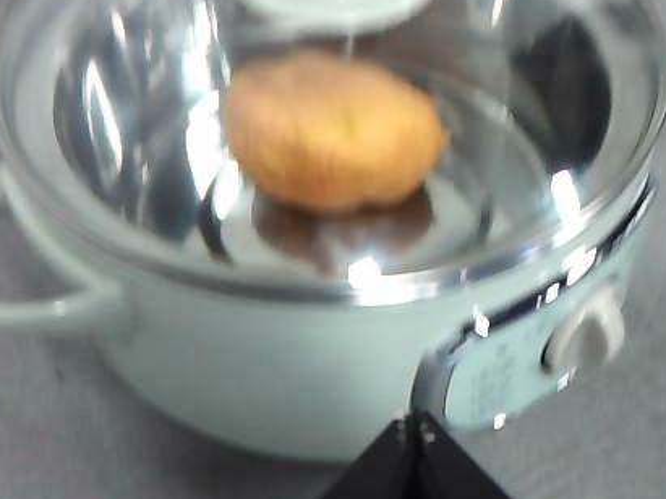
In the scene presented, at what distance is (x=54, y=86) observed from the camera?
0.281 meters

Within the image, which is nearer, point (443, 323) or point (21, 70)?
point (443, 323)

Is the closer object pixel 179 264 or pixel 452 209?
pixel 179 264

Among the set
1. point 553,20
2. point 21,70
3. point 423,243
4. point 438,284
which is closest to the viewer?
point 438,284

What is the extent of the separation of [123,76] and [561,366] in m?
0.211

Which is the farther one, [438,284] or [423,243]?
[423,243]

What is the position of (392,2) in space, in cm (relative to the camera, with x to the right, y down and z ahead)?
(1.8, -7.5, 22.7)

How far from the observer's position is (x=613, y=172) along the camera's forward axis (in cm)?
22.1

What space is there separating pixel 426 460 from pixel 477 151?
267 mm

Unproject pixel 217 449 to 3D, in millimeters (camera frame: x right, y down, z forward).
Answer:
(-49, 87, 321)

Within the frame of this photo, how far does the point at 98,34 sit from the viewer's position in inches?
12.12

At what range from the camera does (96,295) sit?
0.748ft

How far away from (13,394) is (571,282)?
9.99 inches

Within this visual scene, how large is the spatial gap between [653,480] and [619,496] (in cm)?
1.7

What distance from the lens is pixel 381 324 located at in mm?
212

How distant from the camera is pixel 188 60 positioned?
346 mm

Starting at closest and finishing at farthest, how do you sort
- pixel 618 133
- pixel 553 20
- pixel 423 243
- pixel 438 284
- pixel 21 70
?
pixel 438 284
pixel 618 133
pixel 21 70
pixel 553 20
pixel 423 243

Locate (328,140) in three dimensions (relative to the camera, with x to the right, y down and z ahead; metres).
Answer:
(-0.002, -0.044, 0.300)

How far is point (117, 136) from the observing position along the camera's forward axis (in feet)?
1.024

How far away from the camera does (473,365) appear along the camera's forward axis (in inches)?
9.26

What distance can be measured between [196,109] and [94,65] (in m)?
0.060

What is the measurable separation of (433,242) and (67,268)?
0.171 metres

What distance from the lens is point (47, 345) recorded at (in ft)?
1.185
